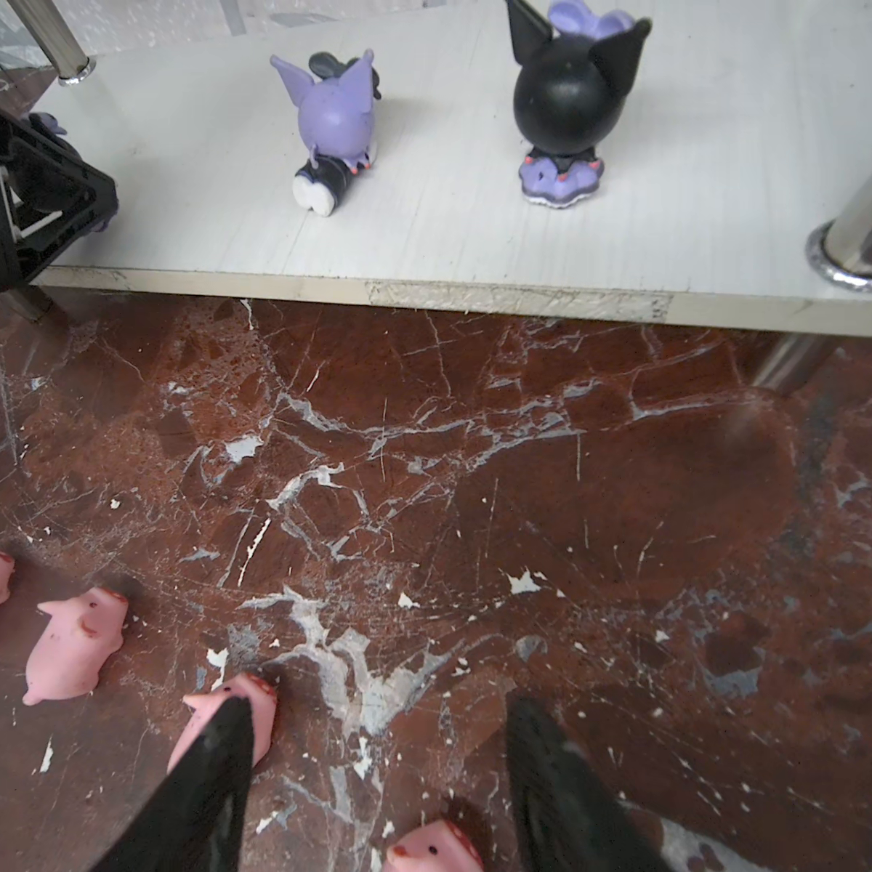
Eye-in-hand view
> How far is the purple figurine at pixel column 335, row 104 beyond where the jaws currently end, along the gripper axis?
18 centimeters
> What horizontal-and-vertical displacement aligns the gripper with the purple figurine at pixel column 335, row 104?
left: 2 centimeters / up: 11 centimeters
> From the wrist camera view, how far is the pink pig at pixel column 78, row 640 from the fingertips?
18 centimeters
